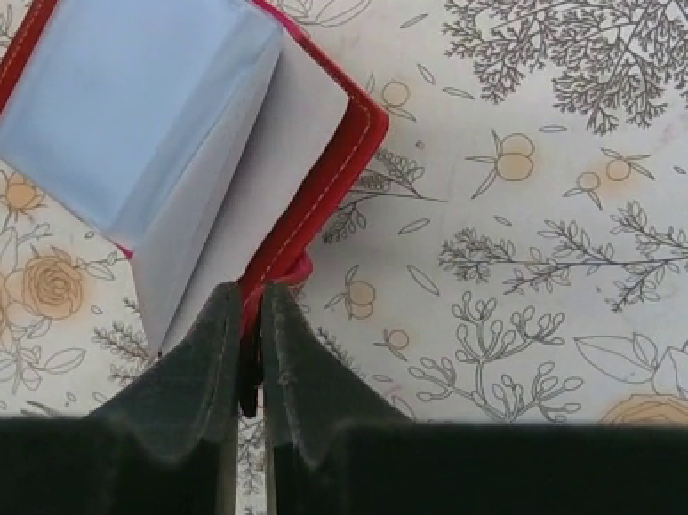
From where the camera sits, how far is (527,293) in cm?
23.7

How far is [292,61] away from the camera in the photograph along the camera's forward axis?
0.715ft

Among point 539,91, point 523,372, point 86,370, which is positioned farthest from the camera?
point 86,370

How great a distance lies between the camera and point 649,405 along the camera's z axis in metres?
0.24

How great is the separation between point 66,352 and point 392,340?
128 millimetres

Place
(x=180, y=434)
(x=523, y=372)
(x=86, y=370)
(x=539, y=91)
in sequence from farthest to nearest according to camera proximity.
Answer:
(x=86, y=370) > (x=523, y=372) > (x=539, y=91) > (x=180, y=434)

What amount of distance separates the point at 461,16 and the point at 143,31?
10.5 centimetres

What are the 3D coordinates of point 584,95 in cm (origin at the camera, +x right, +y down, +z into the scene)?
(7.2, -5.0, 21.8)

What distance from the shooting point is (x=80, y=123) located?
0.771 ft

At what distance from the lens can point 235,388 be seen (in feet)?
0.29

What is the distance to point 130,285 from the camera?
25.7 cm

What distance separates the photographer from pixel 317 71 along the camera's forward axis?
0.22 meters

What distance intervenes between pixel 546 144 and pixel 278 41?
0.09m

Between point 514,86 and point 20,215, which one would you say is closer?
point 514,86

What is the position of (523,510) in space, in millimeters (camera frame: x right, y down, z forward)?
(8, 11, 33)

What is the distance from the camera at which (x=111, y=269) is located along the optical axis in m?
0.26

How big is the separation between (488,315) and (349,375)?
0.492 ft

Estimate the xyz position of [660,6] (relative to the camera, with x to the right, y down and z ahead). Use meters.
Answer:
(0.091, -0.073, 0.209)

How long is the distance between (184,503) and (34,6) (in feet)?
0.77

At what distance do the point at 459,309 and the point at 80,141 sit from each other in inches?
5.64

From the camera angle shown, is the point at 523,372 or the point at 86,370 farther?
the point at 86,370

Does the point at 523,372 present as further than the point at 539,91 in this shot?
Yes

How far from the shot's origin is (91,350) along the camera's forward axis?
0.877 feet
